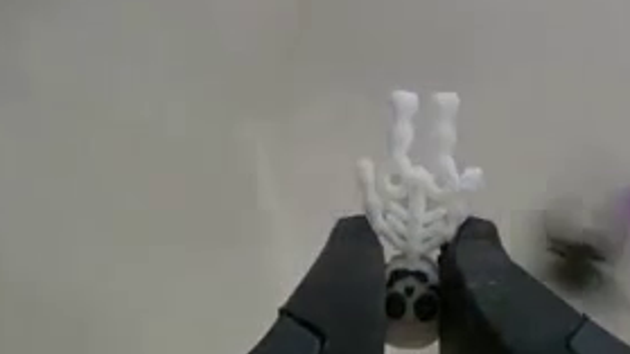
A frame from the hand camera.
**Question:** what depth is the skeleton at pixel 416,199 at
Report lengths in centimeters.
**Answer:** The skeleton at pixel 416,199 lies at roughly 10.3cm from the camera.

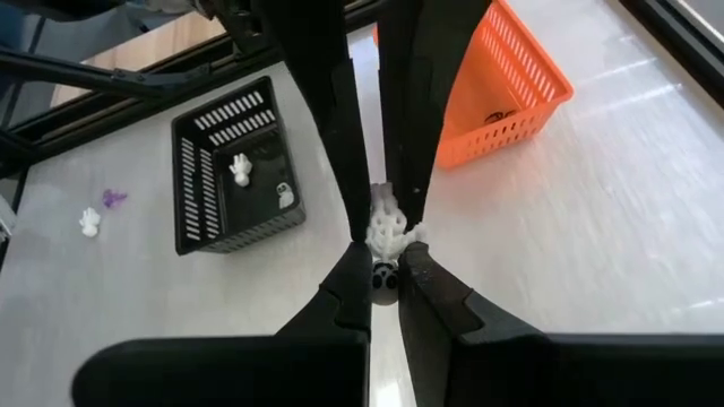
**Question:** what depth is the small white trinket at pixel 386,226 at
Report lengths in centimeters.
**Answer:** The small white trinket at pixel 386,226 lies at roughly 10.5cm from the camera.

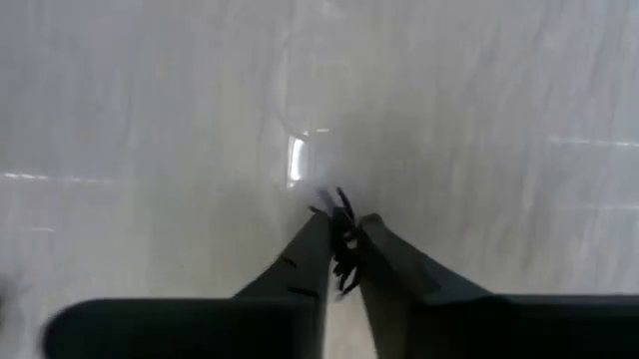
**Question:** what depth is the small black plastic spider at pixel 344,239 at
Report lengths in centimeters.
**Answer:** The small black plastic spider at pixel 344,239 lies at roughly 9.5cm from the camera.

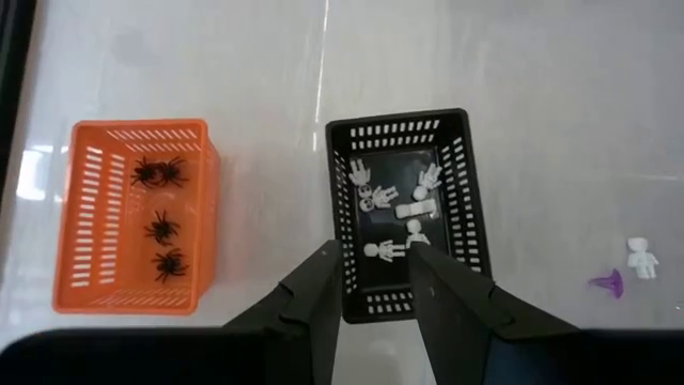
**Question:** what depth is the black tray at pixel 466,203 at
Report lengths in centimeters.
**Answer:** The black tray at pixel 466,203 lies at roughly 27.3cm from the camera.

